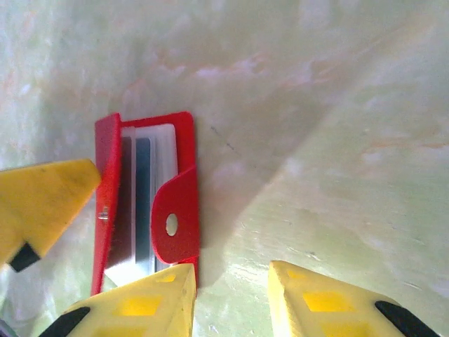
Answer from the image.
**Can you tell me whether moving the gripper 0.03 m forward would bring its fingertips beyond the blue credit card at <143, 189>? Return a boolean.**
false

**Can you confirm whether the blue credit card at <143, 189> is to the right of the gripper? Return a boolean.**
false

**In this shot from the gripper camera, is the card holder at <184, 161> aligned to within 0.04 m with the direction the gripper points? Return a boolean.**
true

**Advancing 0.05 m: do the gripper fingertips stop short of the card holder at <184, 161>? Return a boolean.**
true

